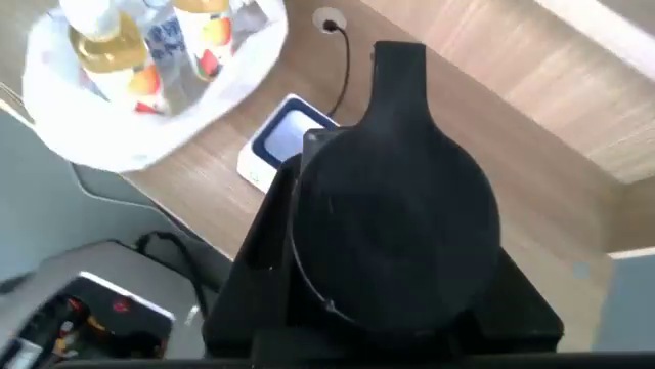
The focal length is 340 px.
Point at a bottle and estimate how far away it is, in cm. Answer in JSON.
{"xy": [107, 42], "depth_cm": 31.9}
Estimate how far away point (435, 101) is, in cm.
52.9
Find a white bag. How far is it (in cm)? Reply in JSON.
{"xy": [115, 139], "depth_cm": 37.7}
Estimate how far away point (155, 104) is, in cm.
39.1
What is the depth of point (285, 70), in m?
0.51
